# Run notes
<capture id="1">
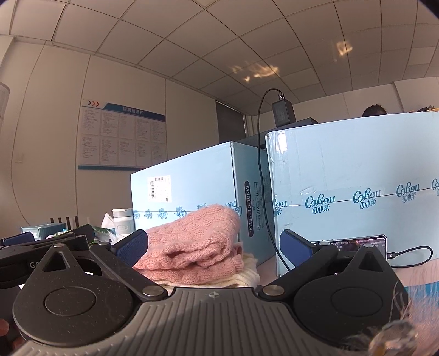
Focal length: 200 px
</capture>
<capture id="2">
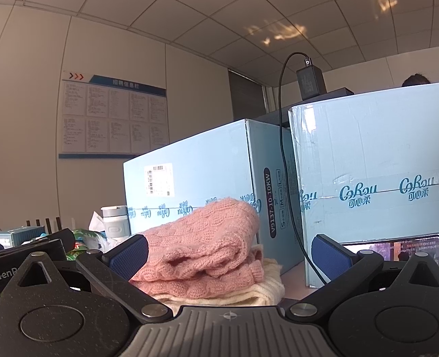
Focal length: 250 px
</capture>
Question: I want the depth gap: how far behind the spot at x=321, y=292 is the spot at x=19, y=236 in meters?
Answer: 0.52 m

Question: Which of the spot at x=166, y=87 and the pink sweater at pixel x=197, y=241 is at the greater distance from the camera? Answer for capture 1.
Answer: the spot at x=166, y=87

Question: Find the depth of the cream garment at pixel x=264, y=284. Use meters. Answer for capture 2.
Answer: 0.26 m

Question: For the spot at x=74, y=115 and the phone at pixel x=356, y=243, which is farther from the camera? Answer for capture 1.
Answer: the spot at x=74, y=115

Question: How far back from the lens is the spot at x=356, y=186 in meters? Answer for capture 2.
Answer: 0.31 m

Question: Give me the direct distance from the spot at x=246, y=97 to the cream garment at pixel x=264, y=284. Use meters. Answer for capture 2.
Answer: 3.79 m

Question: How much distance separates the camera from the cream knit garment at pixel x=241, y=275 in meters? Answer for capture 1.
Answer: 0.26 m

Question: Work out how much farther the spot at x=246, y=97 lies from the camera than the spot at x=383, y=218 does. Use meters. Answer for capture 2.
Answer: 3.49 m

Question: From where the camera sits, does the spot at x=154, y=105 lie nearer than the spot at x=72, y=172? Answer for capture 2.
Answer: no

